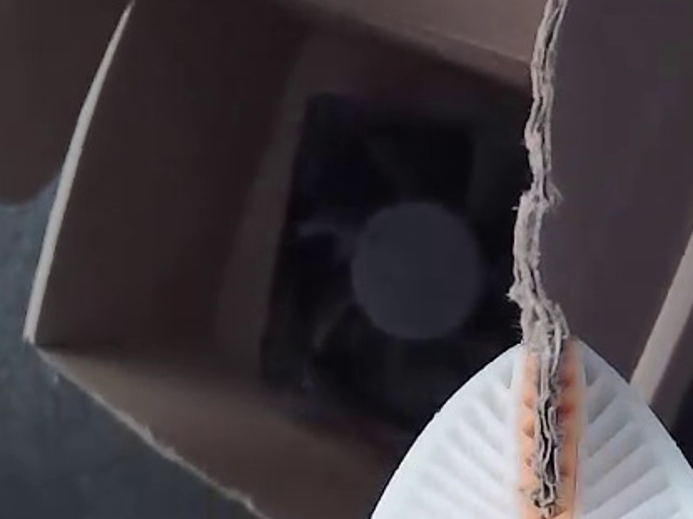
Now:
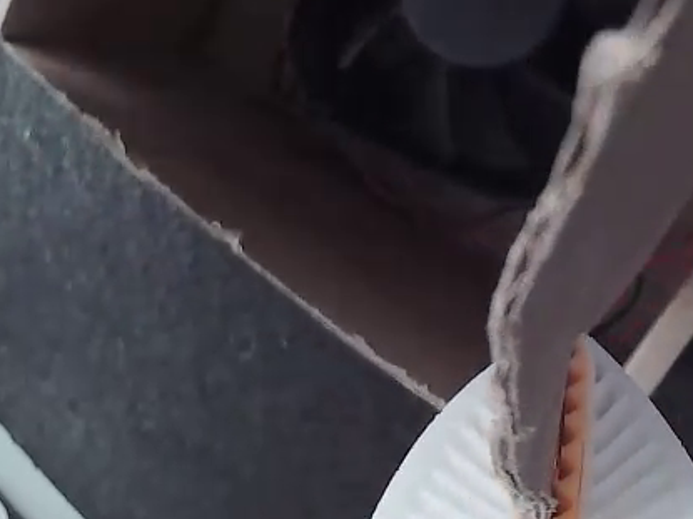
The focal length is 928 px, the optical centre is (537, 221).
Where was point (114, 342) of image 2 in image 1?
out of view
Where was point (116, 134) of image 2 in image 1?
[130, 429]
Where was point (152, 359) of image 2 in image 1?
out of view
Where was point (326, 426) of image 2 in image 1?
out of view
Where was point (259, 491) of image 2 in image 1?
out of view
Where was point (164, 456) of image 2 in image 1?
out of view
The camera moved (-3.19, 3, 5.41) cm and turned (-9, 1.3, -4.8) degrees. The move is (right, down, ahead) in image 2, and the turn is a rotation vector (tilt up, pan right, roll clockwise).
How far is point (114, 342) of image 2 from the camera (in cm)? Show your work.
In image 1: out of view, so can't triangulate
Depth by eye ≈ 28.6 cm
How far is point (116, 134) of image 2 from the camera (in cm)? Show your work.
In image 1: (130, 429)
Lens distortion: too large to triangulate
Depth by eye ≈ 17.2 cm
